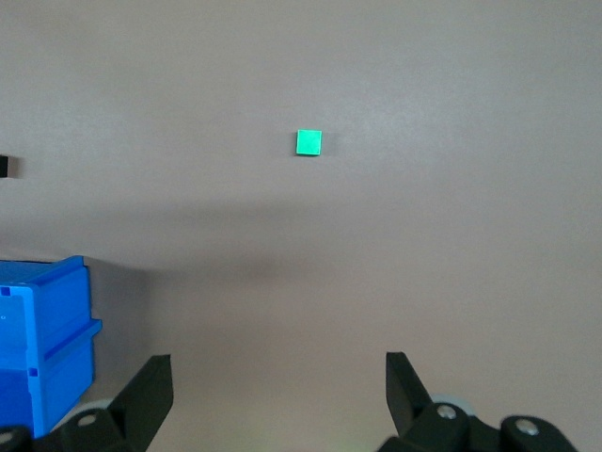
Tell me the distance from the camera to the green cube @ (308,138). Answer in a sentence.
The camera is separated from the green cube @ (308,138) by 538 millimeters.
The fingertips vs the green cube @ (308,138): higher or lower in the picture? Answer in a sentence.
In the picture, the fingertips appear lower than the green cube @ (308,138).
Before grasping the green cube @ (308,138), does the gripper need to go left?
no
